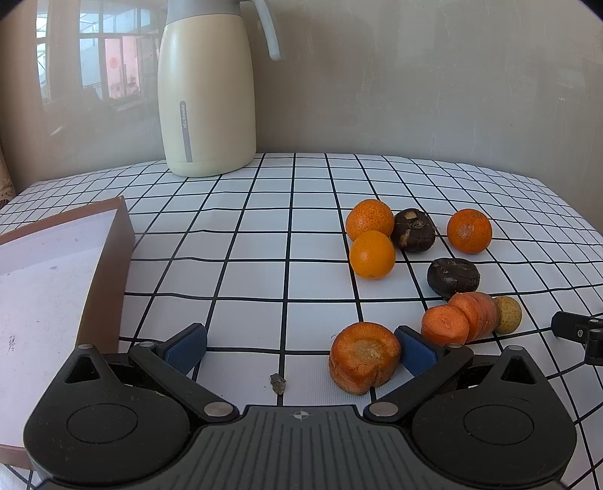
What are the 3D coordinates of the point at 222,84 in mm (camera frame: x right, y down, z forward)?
(-94, -209, 282)

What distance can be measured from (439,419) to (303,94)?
43.9 cm

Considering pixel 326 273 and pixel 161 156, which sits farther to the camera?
pixel 161 156

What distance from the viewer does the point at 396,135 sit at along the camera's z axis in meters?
0.42

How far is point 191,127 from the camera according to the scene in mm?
297

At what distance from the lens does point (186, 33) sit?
23.1 centimetres

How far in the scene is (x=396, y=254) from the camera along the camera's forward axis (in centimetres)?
22.1

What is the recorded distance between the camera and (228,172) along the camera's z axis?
0.35 meters

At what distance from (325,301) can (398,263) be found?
73 mm

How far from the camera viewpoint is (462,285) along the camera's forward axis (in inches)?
6.37

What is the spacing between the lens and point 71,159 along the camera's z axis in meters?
0.41

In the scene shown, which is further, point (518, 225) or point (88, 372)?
point (518, 225)

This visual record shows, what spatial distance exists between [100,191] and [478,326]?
46.6cm

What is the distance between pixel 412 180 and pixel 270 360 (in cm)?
30.5

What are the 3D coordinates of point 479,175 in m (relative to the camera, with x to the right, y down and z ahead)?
(0.303, -0.141, 0.391)

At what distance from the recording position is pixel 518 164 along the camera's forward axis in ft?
1.40

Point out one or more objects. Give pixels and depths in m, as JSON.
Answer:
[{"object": "cream thermos jug", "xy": [205, 94], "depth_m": 0.280}, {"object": "small yellowish round fruit", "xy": [509, 315], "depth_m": 0.140}, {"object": "small dark crumb", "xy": [278, 383], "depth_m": 0.134}, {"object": "shallow brown-walled box", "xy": [117, 256], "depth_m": 0.177}, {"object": "thick carrot chunk", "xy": [364, 356], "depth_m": 0.124}]

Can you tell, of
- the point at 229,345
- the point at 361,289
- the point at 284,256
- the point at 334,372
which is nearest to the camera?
the point at 334,372
